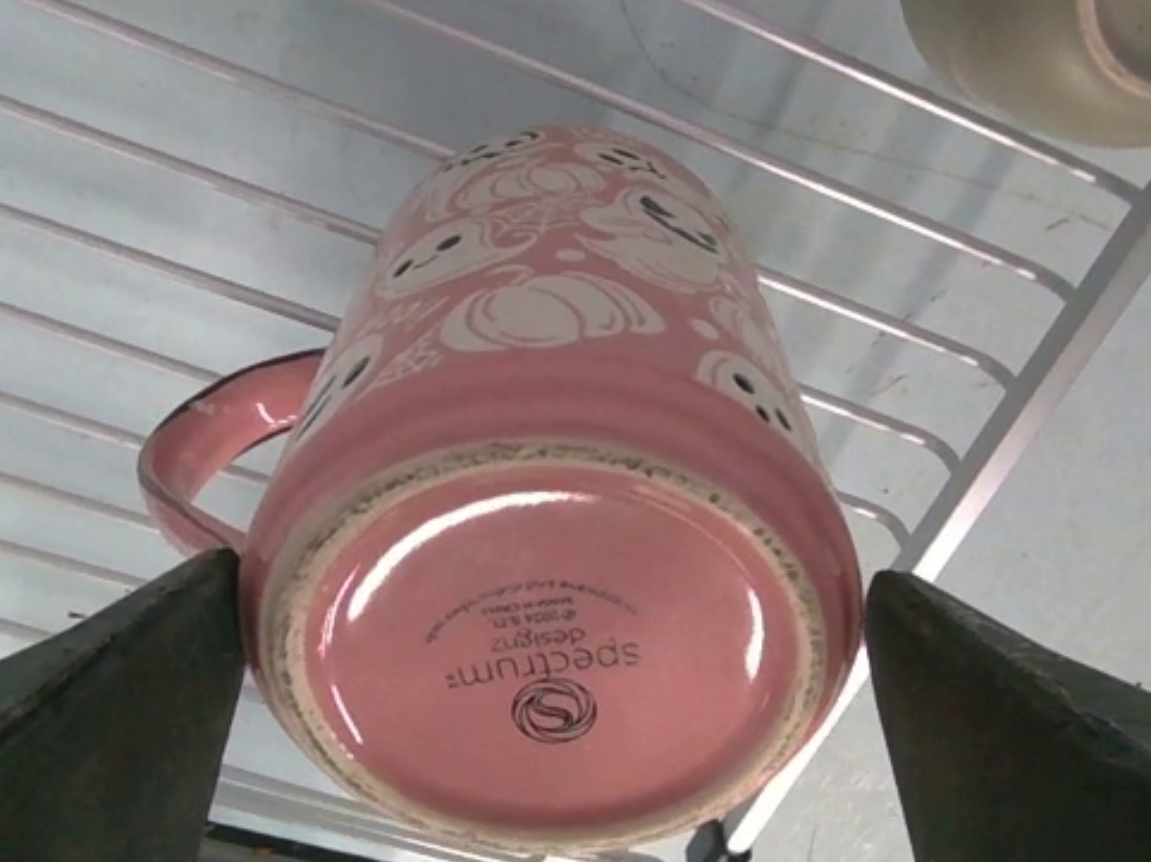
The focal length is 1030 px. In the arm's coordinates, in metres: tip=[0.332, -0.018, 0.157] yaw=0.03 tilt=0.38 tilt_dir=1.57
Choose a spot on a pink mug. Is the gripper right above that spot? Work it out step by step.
Pink mug: at (545, 550)
Where the gripper would land: (565, 593)
Error right in the image ≈ -0.002 m
Error up in the image ≈ 0.018 m
Image right, in the arm's axes = (cos(yaw), sin(yaw)) = (cos(0.03), sin(0.03)) = (1.000, 0.030)
Image up, in the arm's axes = (-sin(yaw), cos(yaw)) = (-0.030, 1.000)
Move = error right × image right + error up × image up = -0.002 × (1.000, 0.030) + 0.018 × (-0.030, 1.000) = (-0.003, 0.018) m
New position = tip + move = (0.332, -0.018) + (-0.003, 0.018) = (0.329, 0.000) m
Length of the move = √((-0.003)² + 0.018²) = 0.018 m
Lined up (within 0.02 m)? 0.018 < 0.02, so yes
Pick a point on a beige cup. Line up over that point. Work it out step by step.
Beige cup: at (1123, 15)
Where the gripper would land: (565, 593)
Error right in the image ≈ 0.086 m
Error up in the image ≈ 0.073 m
Image right, in the arm's axes = (cos(yaw), sin(yaw)) = (cos(0.03), sin(0.03)) = (1.000, 0.030)
Image up, in the arm's axes = (-sin(yaw), cos(yaw)) = (-0.030, 1.000)
Move = error right × image right + error up × image up = 0.086 × (1.000, 0.030) + 0.073 × (-0.030, 1.000) = (0.084, 0.076) m
New position = tip + move = (0.332, -0.018) + (0.084, 0.076) = (0.416, 0.058) m
Length of the move = √(0.084² + 0.076²) = 0.113 m
Already lined up (within 0.02 m)? 0.113 ≥ 0.02, so no
